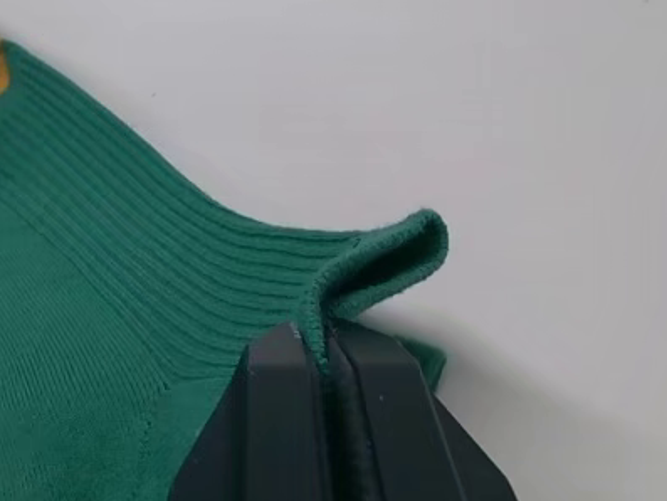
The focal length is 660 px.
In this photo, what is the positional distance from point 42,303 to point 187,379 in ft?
0.17

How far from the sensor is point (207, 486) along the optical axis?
63mm

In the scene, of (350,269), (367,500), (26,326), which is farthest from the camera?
(26,326)

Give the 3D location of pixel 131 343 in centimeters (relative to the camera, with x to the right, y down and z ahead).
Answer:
(-4.4, 2.0, 13.9)

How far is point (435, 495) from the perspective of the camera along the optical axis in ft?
0.20

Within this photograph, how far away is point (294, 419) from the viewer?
6.7 cm

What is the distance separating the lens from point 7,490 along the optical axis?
0.12m

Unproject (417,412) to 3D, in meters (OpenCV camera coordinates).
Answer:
(0.009, 0.017, 0.070)

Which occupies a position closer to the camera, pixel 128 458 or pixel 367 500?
pixel 367 500

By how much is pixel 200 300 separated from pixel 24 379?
0.139 ft

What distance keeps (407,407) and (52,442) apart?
3.30 inches

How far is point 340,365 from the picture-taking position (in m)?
0.08

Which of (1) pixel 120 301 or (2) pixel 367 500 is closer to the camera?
(2) pixel 367 500

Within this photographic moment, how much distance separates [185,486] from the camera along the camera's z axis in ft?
0.21

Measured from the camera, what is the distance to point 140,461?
0.383 ft

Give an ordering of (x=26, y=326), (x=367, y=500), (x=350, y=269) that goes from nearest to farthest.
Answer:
(x=367, y=500) < (x=350, y=269) < (x=26, y=326)

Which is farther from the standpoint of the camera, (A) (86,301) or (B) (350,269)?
(A) (86,301)

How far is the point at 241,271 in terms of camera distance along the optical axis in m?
0.14

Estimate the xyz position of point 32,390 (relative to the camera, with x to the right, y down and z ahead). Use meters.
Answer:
(-0.064, 0.030, 0.133)

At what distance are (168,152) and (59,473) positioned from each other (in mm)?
106

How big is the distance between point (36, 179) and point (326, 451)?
0.15m

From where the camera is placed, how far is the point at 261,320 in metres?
0.13

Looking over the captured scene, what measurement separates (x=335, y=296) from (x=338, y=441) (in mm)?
27
